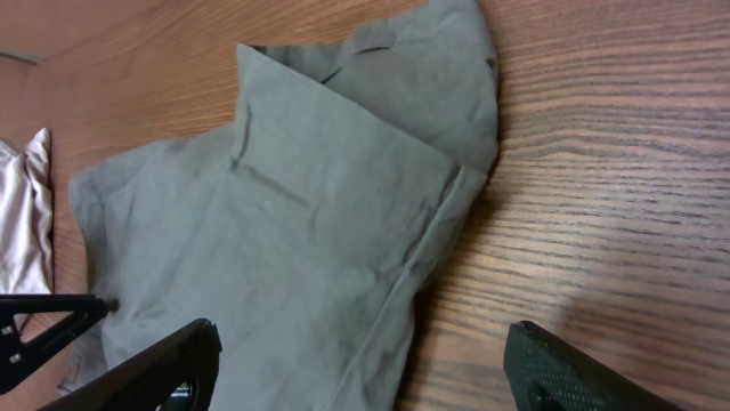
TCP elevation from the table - 0.083 meters.
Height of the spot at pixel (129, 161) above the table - 0.019 meters.
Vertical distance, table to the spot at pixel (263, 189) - 0.023 meters.
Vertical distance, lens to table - 0.165 meters.
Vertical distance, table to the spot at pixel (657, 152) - 0.000 meters.
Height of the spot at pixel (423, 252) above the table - 0.030 meters.
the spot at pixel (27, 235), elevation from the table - 0.025 meters.
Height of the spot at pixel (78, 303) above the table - 0.040 meters.
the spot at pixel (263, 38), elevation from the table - 0.000 meters.
